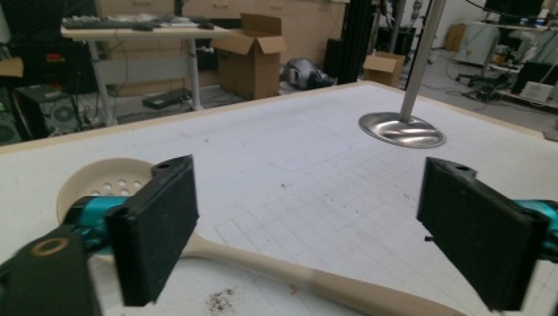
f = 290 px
Of the two, the spot at pixel (348, 204) and the spoon at (277, 262), the farther is the spot at pixel (348, 204).
Going straight from the spot at pixel (253, 74) to the spot at pixel (304, 177) covers 209.5cm.
Out of the spot at pixel (253, 74) and the spot at pixel (528, 167), closest to the camera is the spot at pixel (528, 167).
Out of the spot at pixel (157, 269) and the spot at pixel (290, 263), closest to the camera is the spot at pixel (157, 269).
The image puts the spot at pixel (304, 177) at a depth of 36.0cm.
The spoon at (277, 262) lies at a distance from the spot at pixel (528, 167) of about 41.8cm.
The actual distance between the spot at pixel (309, 83) and the spot at pixel (348, 204) is close to 243.6cm.
The z-distance from the camera to the spot at pixel (309, 83) is 262.9cm.
